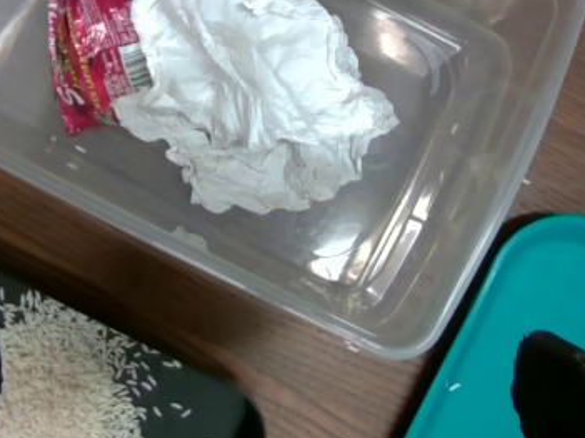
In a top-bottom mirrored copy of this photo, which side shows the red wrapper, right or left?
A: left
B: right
A: left
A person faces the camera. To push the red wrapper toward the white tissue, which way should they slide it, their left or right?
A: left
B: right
A: left
